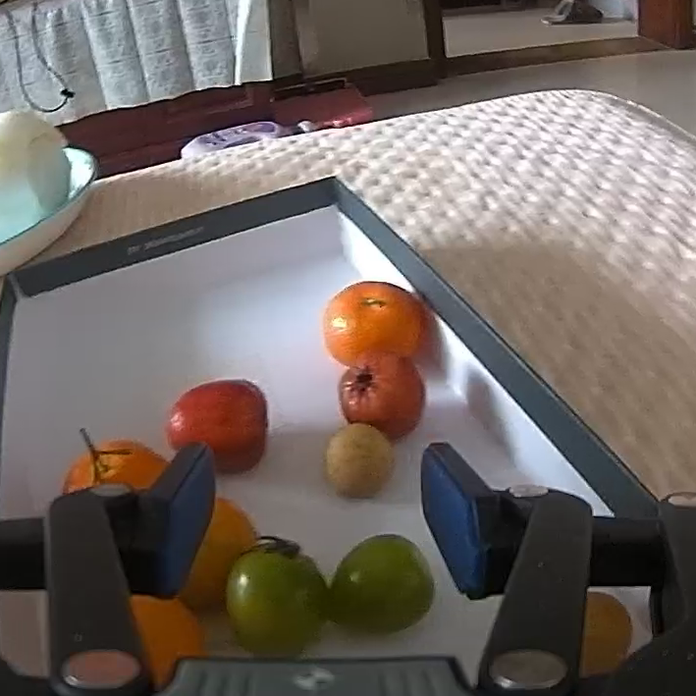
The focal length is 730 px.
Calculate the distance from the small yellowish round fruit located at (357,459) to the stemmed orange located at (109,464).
0.080 metres
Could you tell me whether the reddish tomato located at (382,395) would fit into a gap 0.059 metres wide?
yes
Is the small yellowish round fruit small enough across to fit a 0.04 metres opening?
yes
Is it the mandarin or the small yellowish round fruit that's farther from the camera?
the mandarin
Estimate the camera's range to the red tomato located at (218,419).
0.237 metres
